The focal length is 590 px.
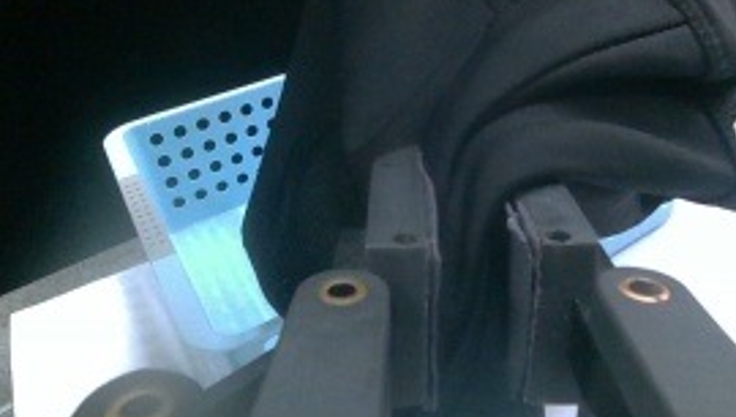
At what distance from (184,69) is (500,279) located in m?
1.005

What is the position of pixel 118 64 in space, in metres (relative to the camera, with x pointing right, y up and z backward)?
(-0.399, 0.233, -0.958)

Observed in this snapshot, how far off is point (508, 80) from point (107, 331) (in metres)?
0.315

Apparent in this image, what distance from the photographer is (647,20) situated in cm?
9.5

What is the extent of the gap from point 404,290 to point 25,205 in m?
1.150

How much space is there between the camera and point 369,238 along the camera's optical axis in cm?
8.0

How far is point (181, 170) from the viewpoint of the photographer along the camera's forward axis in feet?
1.291

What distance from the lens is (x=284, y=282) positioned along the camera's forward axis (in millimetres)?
161

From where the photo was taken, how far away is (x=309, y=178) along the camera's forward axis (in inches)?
5.88

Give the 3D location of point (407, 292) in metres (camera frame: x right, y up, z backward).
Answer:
(0.005, -0.011, -0.078)

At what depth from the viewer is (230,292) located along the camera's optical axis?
0.362 m

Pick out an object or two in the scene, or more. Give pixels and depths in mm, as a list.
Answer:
- basket (189, 175): 400 mm

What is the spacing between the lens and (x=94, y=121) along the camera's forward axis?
39.07 inches

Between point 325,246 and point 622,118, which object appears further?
point 325,246

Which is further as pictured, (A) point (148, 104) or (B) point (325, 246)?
(A) point (148, 104)

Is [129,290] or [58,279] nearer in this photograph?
[129,290]

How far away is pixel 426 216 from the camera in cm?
8.4
